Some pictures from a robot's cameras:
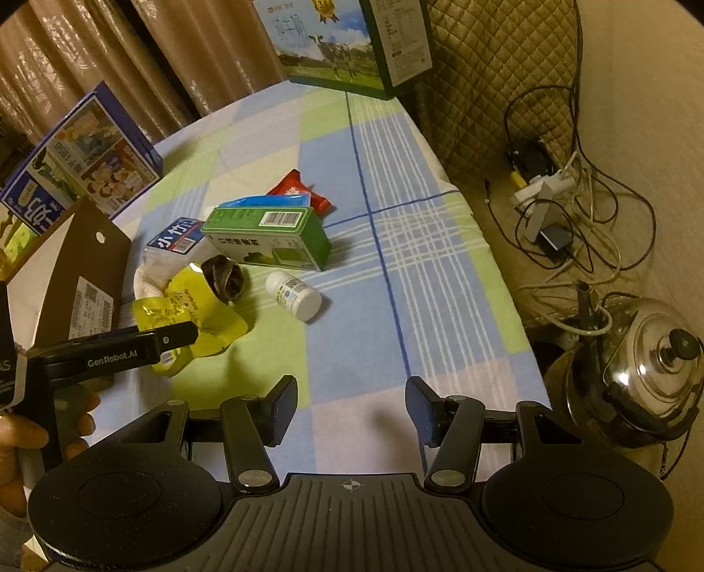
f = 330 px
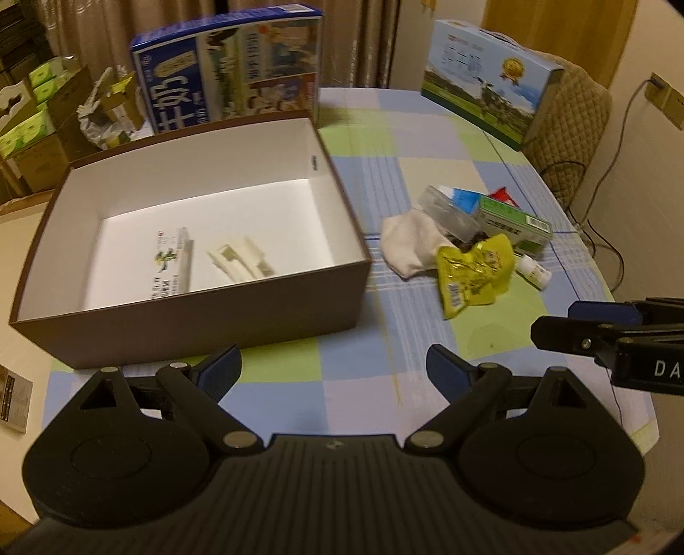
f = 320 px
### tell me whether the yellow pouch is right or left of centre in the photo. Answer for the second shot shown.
Right

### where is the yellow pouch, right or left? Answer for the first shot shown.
Left

